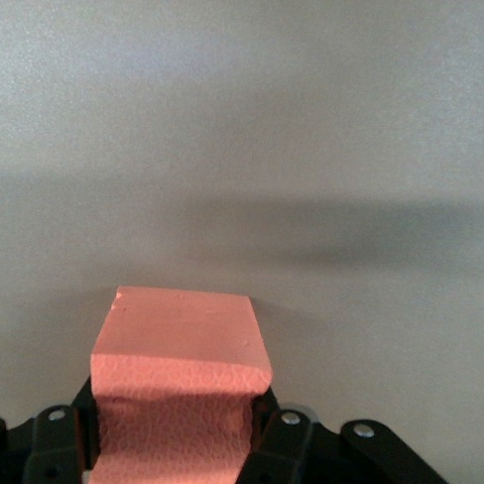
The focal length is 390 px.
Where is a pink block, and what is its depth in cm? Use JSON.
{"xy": [179, 365], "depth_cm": 12.7}
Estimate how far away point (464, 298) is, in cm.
18.3
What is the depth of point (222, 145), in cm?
16.1
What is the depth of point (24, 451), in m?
0.10
